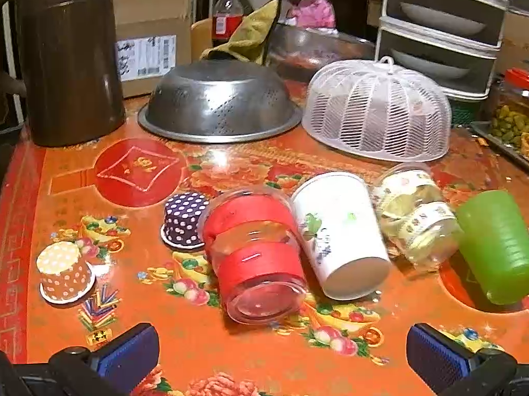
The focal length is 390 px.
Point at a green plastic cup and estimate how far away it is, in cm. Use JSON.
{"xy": [499, 247], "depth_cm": 27.9}
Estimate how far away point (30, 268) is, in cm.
29.2
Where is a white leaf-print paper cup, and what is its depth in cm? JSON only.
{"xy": [342, 235], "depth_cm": 27.0}
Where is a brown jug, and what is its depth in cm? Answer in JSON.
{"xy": [67, 54], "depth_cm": 41.6}
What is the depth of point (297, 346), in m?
0.263
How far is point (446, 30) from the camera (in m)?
0.571
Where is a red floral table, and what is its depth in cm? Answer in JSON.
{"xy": [230, 368], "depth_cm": 24.4}
